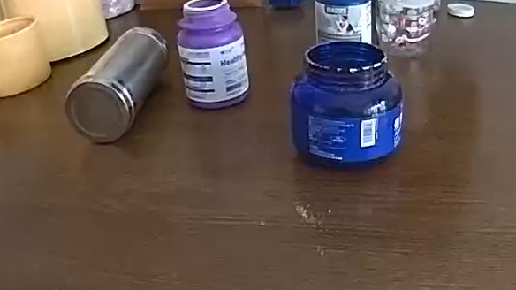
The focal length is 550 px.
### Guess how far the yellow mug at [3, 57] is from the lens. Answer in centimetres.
58.8

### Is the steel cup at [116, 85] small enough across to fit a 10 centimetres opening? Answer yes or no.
Yes.

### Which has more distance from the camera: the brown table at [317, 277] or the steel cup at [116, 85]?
steel cup

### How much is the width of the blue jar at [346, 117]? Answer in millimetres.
84

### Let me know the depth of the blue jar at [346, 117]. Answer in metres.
0.376

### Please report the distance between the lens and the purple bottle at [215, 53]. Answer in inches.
19.0

